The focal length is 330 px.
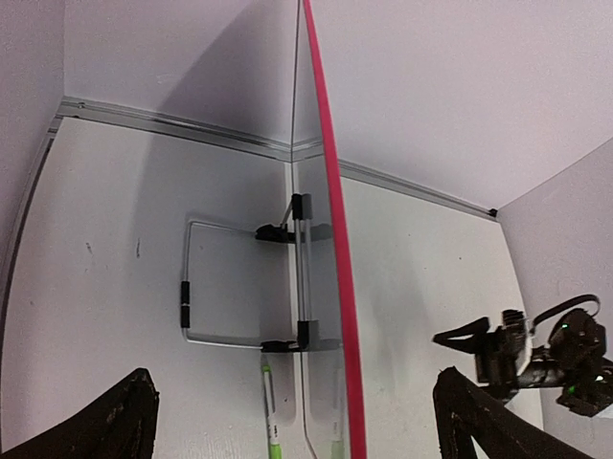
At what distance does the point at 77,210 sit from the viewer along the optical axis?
0.348 m

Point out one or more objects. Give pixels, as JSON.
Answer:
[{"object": "wire stand", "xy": [239, 287]}]

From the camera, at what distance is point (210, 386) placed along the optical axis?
0.338 meters

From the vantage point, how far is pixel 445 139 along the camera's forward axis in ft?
1.989

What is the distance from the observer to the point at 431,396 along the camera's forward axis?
1.565 feet

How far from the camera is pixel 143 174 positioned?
0.417m

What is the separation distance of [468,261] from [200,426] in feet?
2.163

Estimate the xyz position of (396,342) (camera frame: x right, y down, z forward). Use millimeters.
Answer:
(159, 194, 492)

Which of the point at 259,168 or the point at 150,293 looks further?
the point at 259,168

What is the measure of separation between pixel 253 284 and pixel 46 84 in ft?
1.334

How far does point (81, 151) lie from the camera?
15.04 inches

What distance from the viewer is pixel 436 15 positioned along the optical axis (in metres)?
0.366

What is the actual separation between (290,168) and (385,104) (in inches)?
7.84

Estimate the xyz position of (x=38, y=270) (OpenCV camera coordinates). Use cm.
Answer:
(-30.3, 5.4, 29.5)

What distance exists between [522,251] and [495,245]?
117 mm

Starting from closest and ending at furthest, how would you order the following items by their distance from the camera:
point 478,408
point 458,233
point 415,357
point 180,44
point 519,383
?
point 478,408, point 519,383, point 180,44, point 415,357, point 458,233

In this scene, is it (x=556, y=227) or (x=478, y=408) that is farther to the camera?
(x=556, y=227)

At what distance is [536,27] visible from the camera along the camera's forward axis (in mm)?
355
